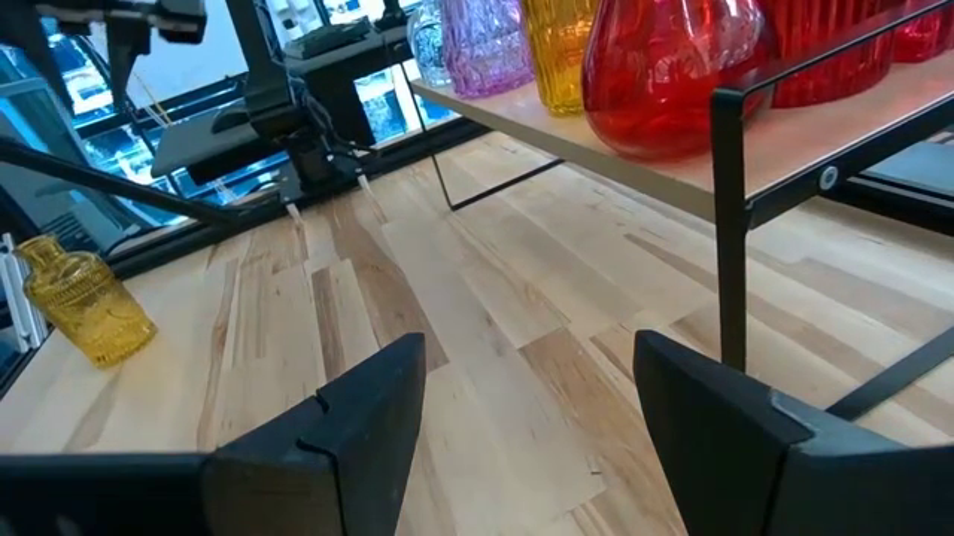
(1) What's the camera's distance to the tall pink-purple vase seen at column 488, row 61 (centimeters)? No need to be exact.
Solution: 33 cm.
(2) Question for the scene: gripper goes 10 cm ahead in its facing direction — is the red vase seen at column 671, row 46 still beyond it?
Solution: Nope.
(3) Give the horizontal offset in the image from the fingertips to the tall pink-purple vase seen at column 488, row 61. (in centimeters) No need to be exact.
Solution: Left: 1 cm.
(4) For alignment with the red vase seen at column 671, row 46, what lateral step should the arm take (centimeters)? No need to be exact.
Solution: Right: 5 cm.
(5) Give the vertical distance between the gripper's pointing direction and the red vase seen at column 671, row 46 in the hand-mounted camera view. (in centimeters) No need to be exact.
Solution: Up: 7 cm.
